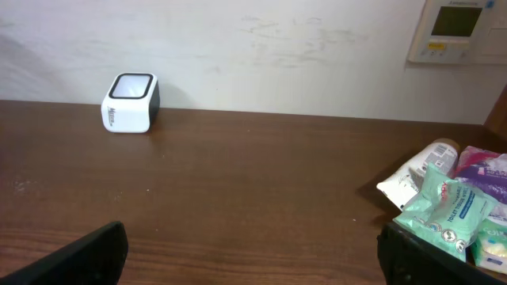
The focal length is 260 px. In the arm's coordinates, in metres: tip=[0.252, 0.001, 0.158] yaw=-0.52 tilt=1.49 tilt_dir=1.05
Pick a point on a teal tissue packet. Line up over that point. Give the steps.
Teal tissue packet: at (444, 214)
Going straight down, the gripper lands: below the image
Offset right in the image ≈ 0.224 m
Offset up in the image ≈ 0.149 m
Image right, in the arm's axes = (cos(yaw), sin(yaw)) = (cos(-0.52), sin(-0.52)) = (0.868, -0.497)
Image up, in the arm's axes = (-sin(yaw), cos(yaw)) = (0.497, 0.868)
Move = offset right · image right + offset up · image up = 0.224 · (0.868, -0.497) + 0.149 · (0.497, 0.868) = (0.268, 0.018) m
New position = tip + move = (0.252, 0.001) + (0.268, 0.018) = (0.520, 0.019) m
Distance to move = √(0.268² + 0.018²) = 0.269 m
Already lined up (within 0.02 m)? 0.269 ≥ 0.02, so no
